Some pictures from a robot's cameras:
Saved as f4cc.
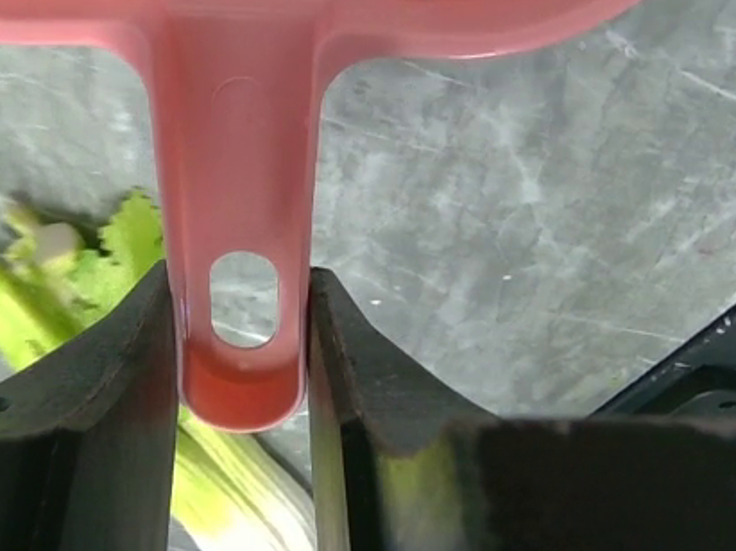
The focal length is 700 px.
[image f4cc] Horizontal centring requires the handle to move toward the right.
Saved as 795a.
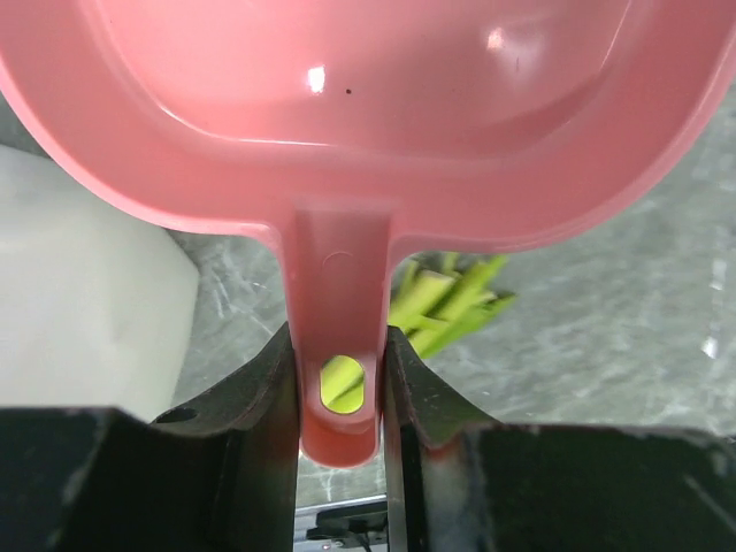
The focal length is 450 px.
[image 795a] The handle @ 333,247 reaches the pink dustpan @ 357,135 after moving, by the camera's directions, 0.5 cm to the right, 3.1 cm up and 1.2 cm forward.
